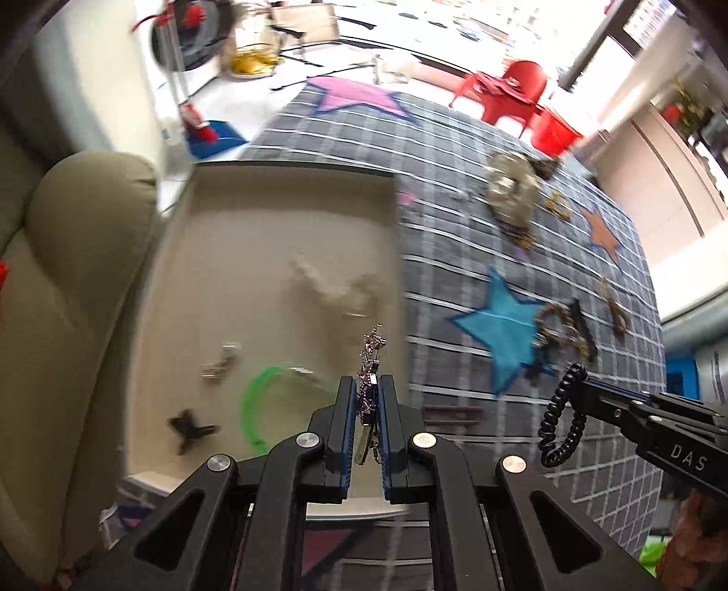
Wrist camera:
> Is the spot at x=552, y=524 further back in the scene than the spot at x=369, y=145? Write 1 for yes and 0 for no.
0
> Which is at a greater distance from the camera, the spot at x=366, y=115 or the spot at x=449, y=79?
the spot at x=449, y=79
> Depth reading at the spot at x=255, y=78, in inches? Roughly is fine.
51 in
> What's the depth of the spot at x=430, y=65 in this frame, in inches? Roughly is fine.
57 in
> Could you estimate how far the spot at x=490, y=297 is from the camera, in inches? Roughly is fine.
11 in
